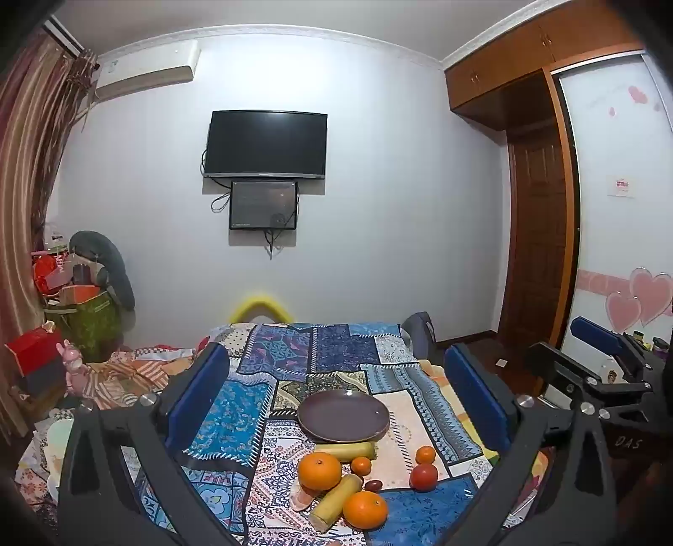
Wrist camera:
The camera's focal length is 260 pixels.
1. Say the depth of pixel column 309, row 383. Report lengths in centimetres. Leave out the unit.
63.6
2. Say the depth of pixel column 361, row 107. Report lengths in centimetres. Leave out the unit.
154.0
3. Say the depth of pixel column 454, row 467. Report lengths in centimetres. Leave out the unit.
33.1
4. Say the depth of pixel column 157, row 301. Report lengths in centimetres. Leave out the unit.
137.3
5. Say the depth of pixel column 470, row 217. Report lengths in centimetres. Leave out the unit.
191.8
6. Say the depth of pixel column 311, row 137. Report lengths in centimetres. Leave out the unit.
142.9
